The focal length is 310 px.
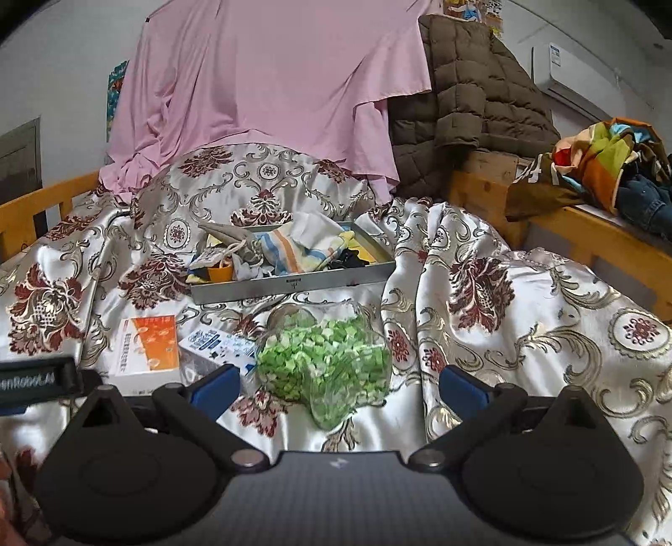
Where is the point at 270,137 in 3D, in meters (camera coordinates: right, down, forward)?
(-0.222, -0.502, 0.905)

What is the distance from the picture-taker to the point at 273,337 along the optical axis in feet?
1.113

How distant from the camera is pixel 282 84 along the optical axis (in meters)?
1.000

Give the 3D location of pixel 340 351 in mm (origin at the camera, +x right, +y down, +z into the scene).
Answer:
(2, 61, 320)

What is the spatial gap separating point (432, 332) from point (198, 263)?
0.385 meters

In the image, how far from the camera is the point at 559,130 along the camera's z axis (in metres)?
1.283

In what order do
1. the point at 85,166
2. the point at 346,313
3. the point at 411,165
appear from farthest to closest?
the point at 85,166, the point at 411,165, the point at 346,313

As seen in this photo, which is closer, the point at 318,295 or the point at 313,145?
the point at 318,295

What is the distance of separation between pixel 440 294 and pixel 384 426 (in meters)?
0.259

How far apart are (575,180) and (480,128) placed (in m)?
0.328

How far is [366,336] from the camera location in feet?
1.137

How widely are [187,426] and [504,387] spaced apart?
3.69 inches

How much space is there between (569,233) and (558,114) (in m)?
1.490

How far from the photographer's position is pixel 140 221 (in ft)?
2.156

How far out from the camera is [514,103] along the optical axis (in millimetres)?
738

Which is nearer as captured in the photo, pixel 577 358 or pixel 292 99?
pixel 577 358

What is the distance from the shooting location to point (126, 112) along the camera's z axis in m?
0.904

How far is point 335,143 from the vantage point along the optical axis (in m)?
1.093

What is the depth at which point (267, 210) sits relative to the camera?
731 millimetres

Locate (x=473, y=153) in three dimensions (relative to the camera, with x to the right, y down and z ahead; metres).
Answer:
(0.376, -0.390, 0.758)

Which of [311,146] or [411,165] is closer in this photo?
[411,165]

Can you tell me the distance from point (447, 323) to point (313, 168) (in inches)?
22.59

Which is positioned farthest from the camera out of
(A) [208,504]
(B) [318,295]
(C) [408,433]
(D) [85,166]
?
(D) [85,166]
